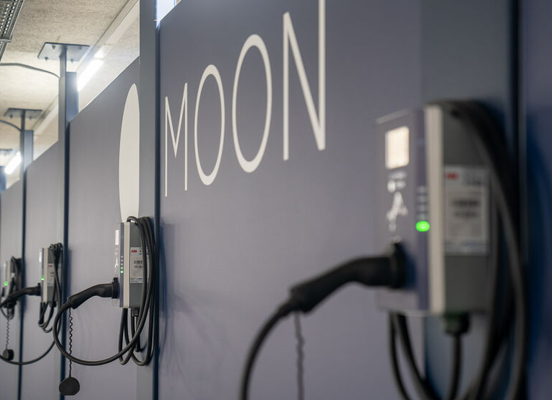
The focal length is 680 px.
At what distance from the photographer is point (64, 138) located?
13.3ft

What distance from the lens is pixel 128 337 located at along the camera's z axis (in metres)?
2.53

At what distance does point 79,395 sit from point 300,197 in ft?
8.21

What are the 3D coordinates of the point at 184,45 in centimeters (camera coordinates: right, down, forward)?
(-30, -51, 221)

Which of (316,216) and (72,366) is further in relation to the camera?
(72,366)

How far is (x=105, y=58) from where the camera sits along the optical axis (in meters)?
4.58

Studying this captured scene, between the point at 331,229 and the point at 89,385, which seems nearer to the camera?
the point at 331,229

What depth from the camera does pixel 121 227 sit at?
99.6 inches

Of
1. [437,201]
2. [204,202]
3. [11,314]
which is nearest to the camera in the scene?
[437,201]

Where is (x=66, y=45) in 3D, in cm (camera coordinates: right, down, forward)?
(-138, -102, 443)

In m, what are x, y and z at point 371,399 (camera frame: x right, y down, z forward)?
(0.17, 0.36, 1.20)

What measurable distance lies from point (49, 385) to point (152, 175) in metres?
2.50

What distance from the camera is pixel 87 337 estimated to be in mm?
3331

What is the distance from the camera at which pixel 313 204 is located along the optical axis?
1400 millimetres

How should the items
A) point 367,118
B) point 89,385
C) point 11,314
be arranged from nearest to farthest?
point 367,118 → point 89,385 → point 11,314

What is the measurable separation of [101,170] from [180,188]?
3.73 ft

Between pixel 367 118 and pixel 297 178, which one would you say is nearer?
pixel 367 118

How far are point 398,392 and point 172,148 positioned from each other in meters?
1.45

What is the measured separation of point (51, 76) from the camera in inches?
203

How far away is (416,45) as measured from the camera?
3.66 feet

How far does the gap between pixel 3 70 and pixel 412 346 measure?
463 cm

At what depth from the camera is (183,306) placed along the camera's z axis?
2177 millimetres

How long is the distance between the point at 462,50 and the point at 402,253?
317 millimetres
